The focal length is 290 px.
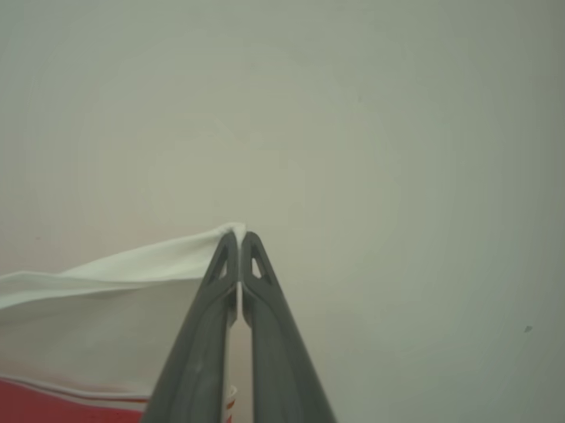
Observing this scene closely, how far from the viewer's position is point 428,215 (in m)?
0.346

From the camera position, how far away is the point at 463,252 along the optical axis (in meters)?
0.346

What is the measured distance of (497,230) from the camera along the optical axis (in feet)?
1.119

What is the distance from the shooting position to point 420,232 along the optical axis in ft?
1.141

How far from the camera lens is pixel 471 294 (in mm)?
349

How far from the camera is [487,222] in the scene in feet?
1.118

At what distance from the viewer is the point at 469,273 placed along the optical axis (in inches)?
13.64

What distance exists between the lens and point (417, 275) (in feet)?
1.156
